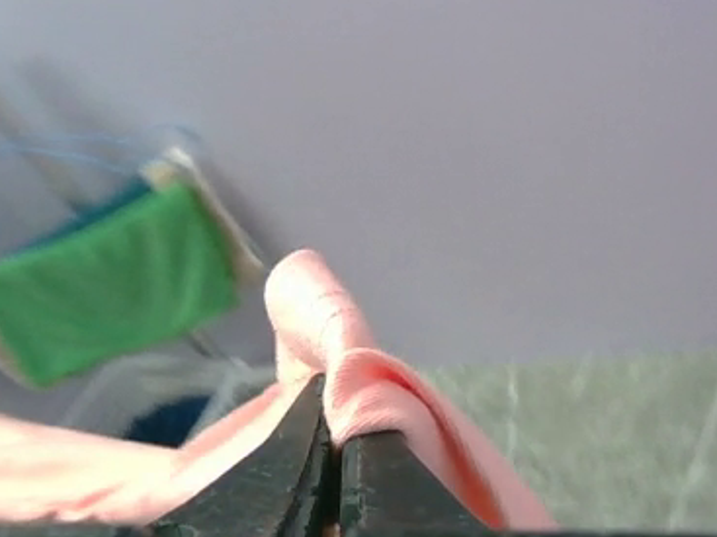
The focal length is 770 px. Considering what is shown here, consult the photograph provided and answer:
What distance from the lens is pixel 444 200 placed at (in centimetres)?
77.9

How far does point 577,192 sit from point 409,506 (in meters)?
0.673

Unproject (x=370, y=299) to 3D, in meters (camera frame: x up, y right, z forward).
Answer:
(-0.038, 0.014, 0.917)

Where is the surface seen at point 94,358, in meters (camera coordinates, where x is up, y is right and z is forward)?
(-0.106, -0.310, 0.905)

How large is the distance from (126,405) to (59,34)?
51.6 centimetres

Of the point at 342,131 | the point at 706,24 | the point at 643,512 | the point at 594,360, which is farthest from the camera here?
the point at 594,360

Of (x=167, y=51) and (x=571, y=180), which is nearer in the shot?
(x=571, y=180)

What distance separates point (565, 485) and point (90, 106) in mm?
642

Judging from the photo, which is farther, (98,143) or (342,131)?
(98,143)

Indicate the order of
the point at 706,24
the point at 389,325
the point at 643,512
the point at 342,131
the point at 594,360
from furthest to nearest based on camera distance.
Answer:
the point at 389,325, the point at 594,360, the point at 342,131, the point at 643,512, the point at 706,24

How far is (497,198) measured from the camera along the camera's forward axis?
75.5 cm

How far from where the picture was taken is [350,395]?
0.411 ft

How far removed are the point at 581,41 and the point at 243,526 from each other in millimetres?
616

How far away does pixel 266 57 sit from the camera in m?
0.736

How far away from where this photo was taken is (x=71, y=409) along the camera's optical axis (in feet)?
3.406

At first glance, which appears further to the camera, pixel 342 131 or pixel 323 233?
pixel 323 233

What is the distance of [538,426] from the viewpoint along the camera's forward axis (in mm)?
801

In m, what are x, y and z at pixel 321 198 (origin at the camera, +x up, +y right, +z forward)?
(0.075, -0.039, 0.834)

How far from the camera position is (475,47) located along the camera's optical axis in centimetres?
65.8

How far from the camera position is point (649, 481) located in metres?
0.697

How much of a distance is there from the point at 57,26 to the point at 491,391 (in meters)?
0.605

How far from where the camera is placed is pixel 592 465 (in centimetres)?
73.6

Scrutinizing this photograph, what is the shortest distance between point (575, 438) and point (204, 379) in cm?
47.9
